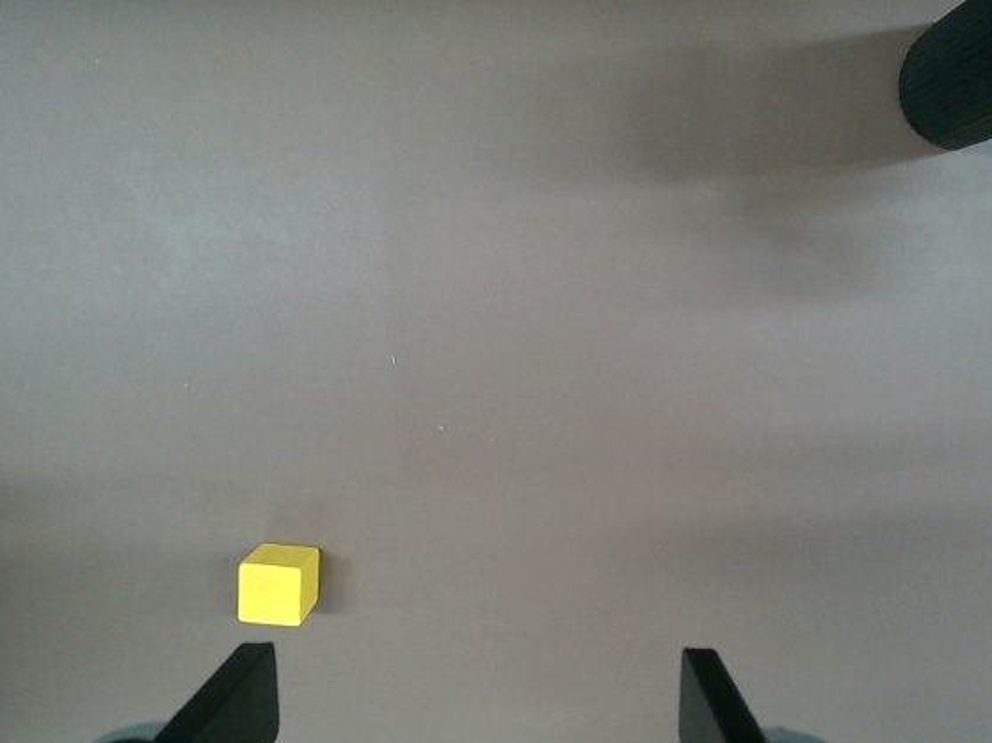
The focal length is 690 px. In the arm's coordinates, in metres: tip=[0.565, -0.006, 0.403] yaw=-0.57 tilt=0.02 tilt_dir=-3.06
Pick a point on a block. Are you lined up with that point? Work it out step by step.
Block: pixel (280, 576)
Where the gripper would land: (519, 425)
Error right in the picture ≈ -0.188 m
Error up in the picture ≈ -0.110 m
Picture right, in the arm's axes = (cos(yaw), sin(yaw)) = (cos(-0.57), sin(-0.57)) = (0.842, -0.540)
Picture up, in the arm's axes = (-sin(yaw), cos(yaw)) = (0.540, 0.842)
Move = error right · picture right + error up · picture up = -0.188 · (0.842, -0.540) + (-0.110) · (0.540, 0.842) = (-0.218, 0.009) m
New position = tip + move = (0.565, -0.006) + (-0.218, 0.009) = (0.347, 0.003) m
Distance to move = √((-0.218)² + 0.009²) = 0.218 m
Lined up (within 0.02 m)? 0.218 ≥ 0.02, so no
